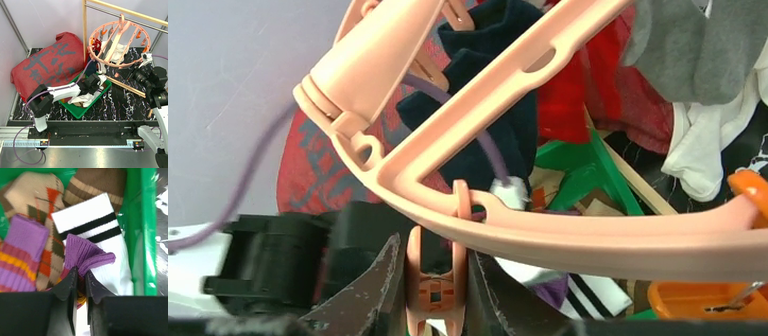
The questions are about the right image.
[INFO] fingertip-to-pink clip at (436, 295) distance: 2.9 cm
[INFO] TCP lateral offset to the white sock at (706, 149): 29.0 cm right
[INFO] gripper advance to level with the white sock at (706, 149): 24.3 cm
